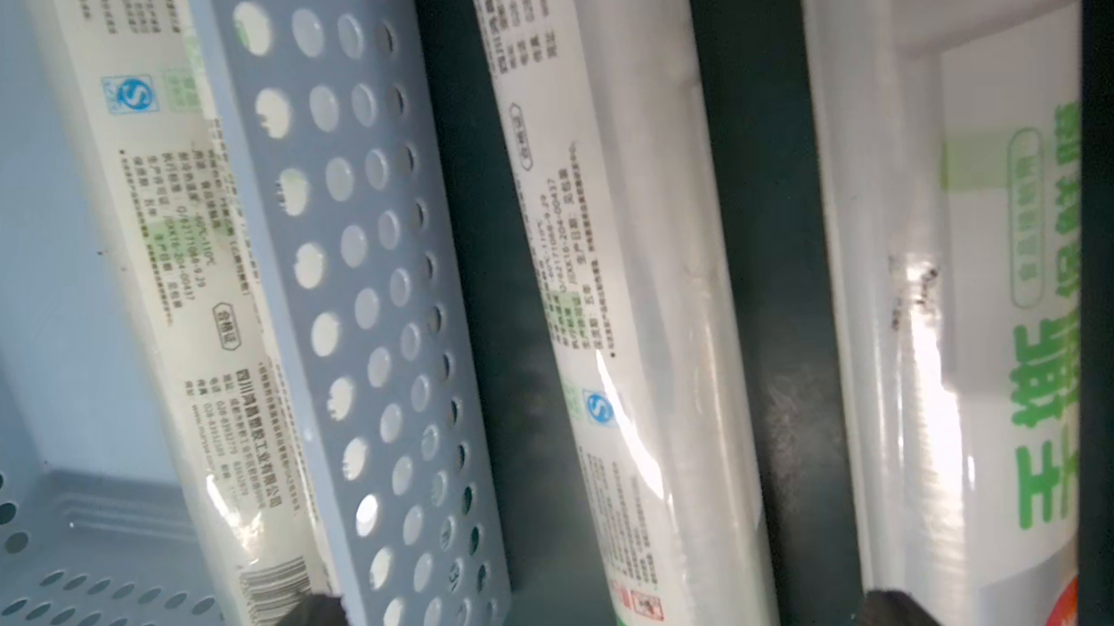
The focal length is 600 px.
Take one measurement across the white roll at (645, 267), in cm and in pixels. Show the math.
Real size ~ 4.5 cm
Edge pixels: (541, 291), (723, 250)
Apparent size = sqrt((723 - 541)**2 + (291 - 250)**2) = 187 px
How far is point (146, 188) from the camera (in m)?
0.162
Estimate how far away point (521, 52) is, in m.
0.126
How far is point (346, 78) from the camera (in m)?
0.140
